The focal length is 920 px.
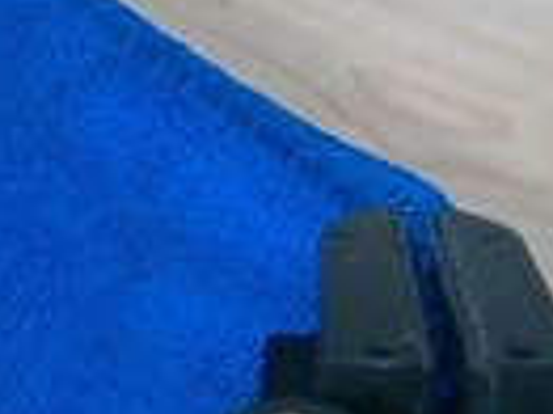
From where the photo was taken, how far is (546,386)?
2.92 inches

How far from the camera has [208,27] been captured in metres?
0.209

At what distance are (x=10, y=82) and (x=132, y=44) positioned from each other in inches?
0.76

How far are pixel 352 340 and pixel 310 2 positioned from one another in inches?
5.54

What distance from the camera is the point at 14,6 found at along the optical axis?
139mm

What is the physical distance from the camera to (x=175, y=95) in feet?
0.419

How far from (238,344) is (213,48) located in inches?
4.14

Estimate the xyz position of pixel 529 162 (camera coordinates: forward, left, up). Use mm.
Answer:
(171, -48, 8)

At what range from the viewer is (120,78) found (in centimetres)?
13.2

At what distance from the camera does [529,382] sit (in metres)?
0.074

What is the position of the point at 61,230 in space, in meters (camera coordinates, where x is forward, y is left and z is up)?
(0.133, 0.031, -0.003)

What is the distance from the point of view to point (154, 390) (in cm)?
12.8

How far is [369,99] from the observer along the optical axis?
0.188 metres

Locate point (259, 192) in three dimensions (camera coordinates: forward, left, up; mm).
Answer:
(113, 2, 2)

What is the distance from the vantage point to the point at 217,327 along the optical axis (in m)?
0.117
